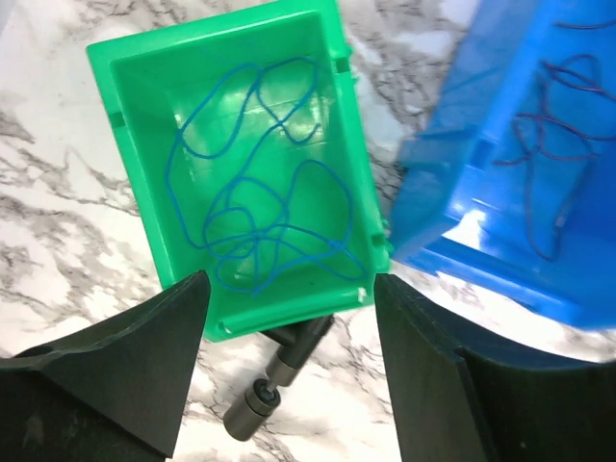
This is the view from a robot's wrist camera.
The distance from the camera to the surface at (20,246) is 26.8 cm.
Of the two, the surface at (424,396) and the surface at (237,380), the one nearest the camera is the surface at (424,396).
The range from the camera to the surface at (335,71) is 18.2 cm.
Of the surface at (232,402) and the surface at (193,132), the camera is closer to the surface at (193,132).
